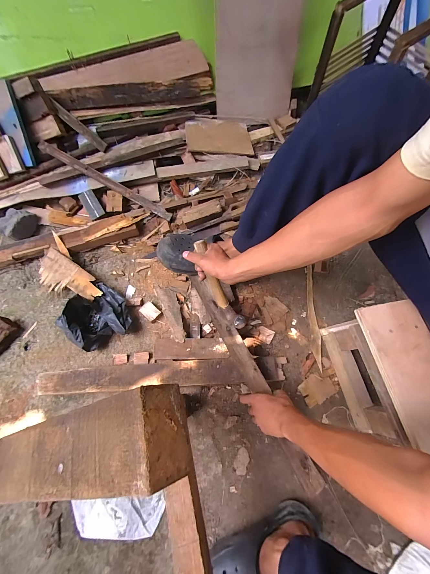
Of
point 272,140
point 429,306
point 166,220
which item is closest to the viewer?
point 429,306

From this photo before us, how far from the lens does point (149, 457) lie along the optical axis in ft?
0.447

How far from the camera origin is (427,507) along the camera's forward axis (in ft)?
0.653

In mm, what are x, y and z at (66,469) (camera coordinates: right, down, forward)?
(-110, 135, 172)

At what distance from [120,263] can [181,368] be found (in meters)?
0.413

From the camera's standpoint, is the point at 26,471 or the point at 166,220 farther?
the point at 166,220

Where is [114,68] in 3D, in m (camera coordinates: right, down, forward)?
(-0.354, -0.775, 0.823)

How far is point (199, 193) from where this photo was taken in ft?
2.863

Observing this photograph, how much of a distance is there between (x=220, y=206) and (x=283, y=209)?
0.446 meters

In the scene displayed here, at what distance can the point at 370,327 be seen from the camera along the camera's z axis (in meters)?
0.437

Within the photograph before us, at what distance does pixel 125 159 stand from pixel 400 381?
991 mm

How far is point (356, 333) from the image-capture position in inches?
19.74

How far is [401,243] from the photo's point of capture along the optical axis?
370 mm

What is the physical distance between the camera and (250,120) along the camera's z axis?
0.995 m

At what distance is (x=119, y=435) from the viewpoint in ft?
0.496

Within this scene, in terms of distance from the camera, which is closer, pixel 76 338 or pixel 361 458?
pixel 361 458

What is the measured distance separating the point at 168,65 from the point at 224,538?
1404 millimetres

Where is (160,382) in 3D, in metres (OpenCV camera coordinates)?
(-0.139, 0.245, 0.595)

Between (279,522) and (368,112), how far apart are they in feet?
2.356

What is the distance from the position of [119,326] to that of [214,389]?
0.314 metres

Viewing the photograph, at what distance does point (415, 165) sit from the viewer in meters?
0.228

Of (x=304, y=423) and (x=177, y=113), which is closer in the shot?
(x=304, y=423)

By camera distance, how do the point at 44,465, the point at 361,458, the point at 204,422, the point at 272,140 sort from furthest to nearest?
the point at 272,140
the point at 204,422
the point at 361,458
the point at 44,465
